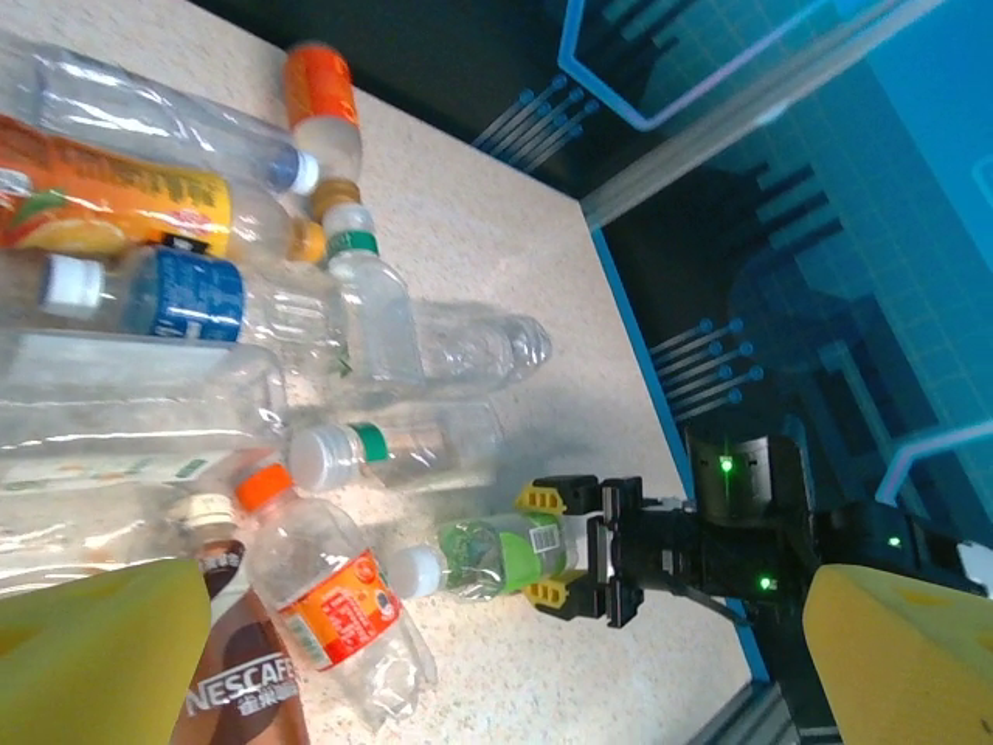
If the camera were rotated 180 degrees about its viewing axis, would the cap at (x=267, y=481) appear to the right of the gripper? Yes.
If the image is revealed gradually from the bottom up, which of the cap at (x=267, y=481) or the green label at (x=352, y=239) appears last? The green label.
